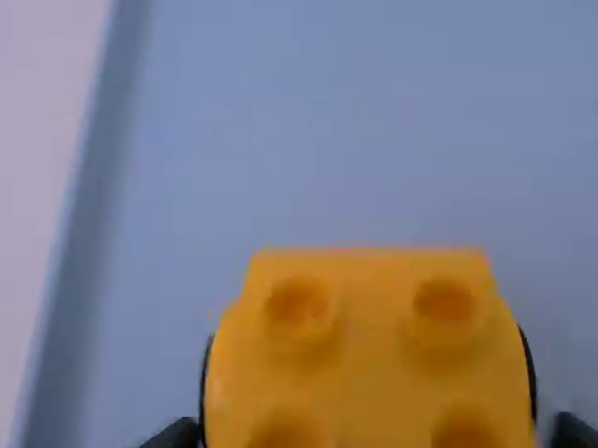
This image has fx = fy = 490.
Input: In tool terms, how much left/right and up/down until the tool tip points at the yellow taxi at (369, 376)? [inches]
Output: Left by 0.0 inches / up by 1.0 inches
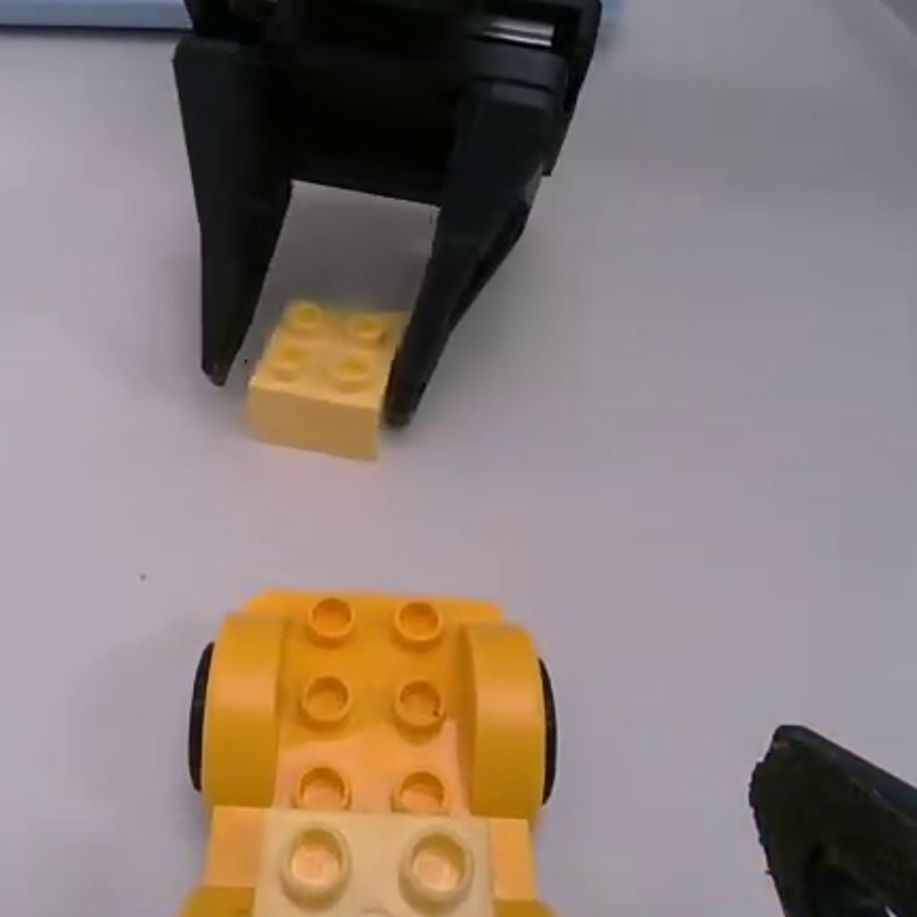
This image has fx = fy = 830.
Input: In tool terms, how much left/right and up/down until the tool tip points at the pale yellow block at (377, 898)? [inches]
Output: Right by 0.1 inches / down by 1.1 inches
